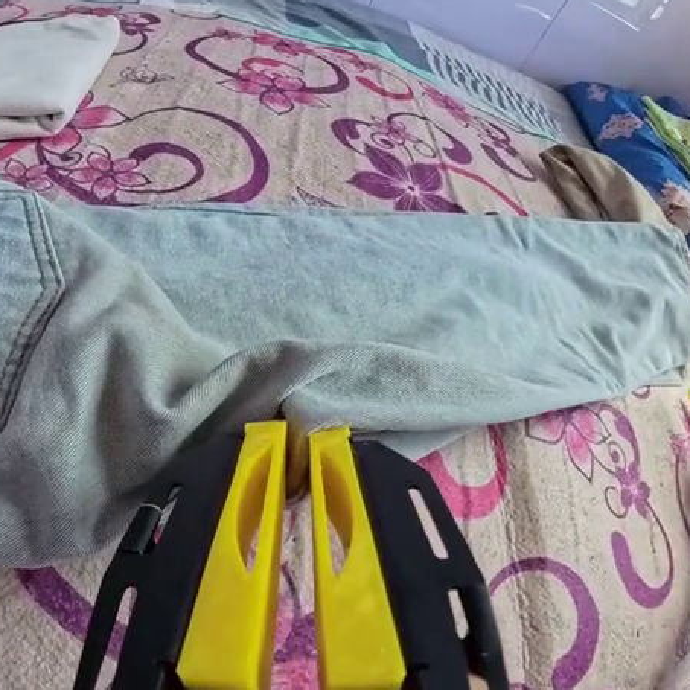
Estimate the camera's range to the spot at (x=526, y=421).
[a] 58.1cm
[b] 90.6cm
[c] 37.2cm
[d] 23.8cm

c

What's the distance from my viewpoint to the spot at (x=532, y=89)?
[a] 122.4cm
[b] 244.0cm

a

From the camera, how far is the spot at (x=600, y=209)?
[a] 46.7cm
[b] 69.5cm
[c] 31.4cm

b

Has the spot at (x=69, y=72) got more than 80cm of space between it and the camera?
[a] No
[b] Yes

a

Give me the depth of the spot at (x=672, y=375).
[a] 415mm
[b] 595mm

b

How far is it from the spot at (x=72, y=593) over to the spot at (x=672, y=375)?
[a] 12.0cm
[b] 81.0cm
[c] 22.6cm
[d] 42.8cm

b

